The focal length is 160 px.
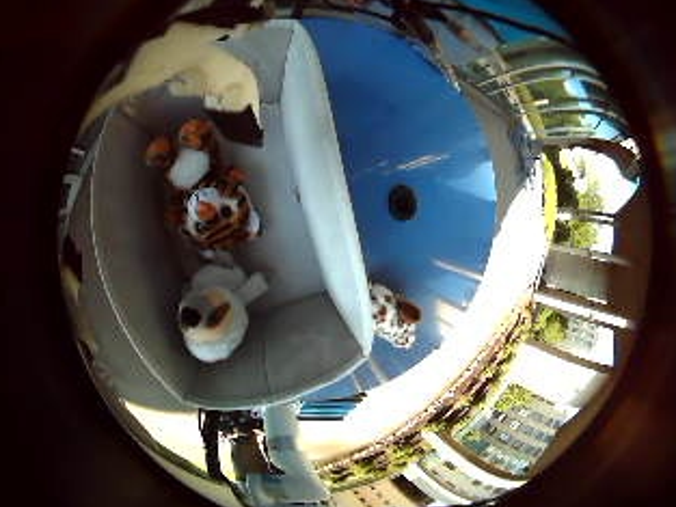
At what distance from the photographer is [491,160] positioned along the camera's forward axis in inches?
15.06

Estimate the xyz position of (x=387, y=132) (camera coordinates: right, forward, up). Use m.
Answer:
(0.093, 0.251, 0.233)

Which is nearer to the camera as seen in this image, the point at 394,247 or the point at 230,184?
the point at 230,184

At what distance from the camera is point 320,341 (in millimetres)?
174

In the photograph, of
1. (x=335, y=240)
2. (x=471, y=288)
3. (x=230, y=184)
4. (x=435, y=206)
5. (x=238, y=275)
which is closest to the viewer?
(x=335, y=240)

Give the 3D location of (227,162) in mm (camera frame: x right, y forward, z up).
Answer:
(-157, 179, 120)

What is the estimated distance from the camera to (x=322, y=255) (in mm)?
188

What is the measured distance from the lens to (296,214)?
22.6 cm

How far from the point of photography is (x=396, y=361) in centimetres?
40.9

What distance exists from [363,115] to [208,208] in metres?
0.291

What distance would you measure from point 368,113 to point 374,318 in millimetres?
359

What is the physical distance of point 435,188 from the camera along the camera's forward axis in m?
0.315

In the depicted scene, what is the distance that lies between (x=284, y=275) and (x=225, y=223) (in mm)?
113

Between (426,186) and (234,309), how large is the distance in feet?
1.301

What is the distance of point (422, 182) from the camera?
300 mm

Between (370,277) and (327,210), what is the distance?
0.214m

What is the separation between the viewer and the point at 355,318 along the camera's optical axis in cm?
14.4

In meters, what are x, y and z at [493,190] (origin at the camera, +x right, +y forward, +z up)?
(0.587, 0.415, 0.222)

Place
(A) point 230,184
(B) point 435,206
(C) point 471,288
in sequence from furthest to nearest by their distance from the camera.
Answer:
(C) point 471,288, (B) point 435,206, (A) point 230,184

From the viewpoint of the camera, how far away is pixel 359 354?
0.144 meters

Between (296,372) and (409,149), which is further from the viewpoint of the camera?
(409,149)

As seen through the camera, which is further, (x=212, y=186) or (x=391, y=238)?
(x=391, y=238)

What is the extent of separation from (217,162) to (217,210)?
0.216ft
